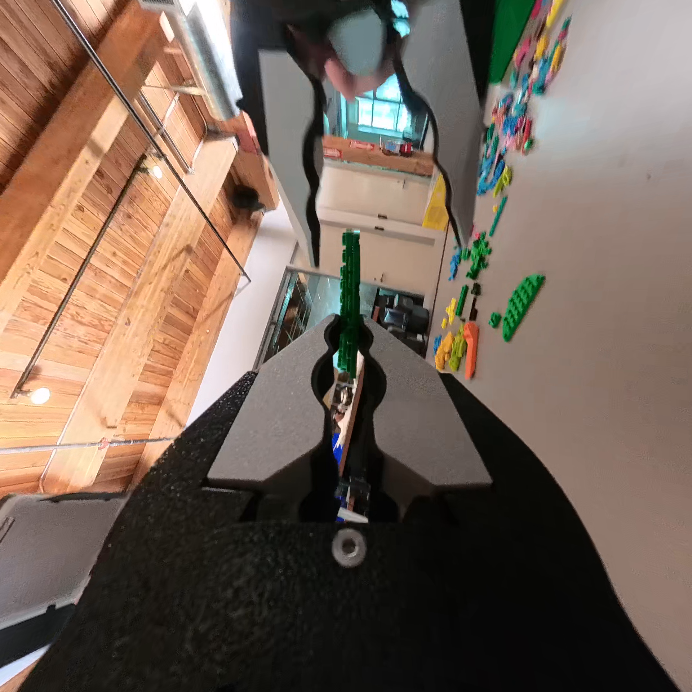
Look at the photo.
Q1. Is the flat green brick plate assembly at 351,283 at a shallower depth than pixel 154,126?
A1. Yes.

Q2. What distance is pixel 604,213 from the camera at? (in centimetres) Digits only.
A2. 17.9

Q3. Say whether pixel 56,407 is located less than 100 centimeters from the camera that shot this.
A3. No.

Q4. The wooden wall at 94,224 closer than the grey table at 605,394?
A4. No.

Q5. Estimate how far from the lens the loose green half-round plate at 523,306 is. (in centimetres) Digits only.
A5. 24.8

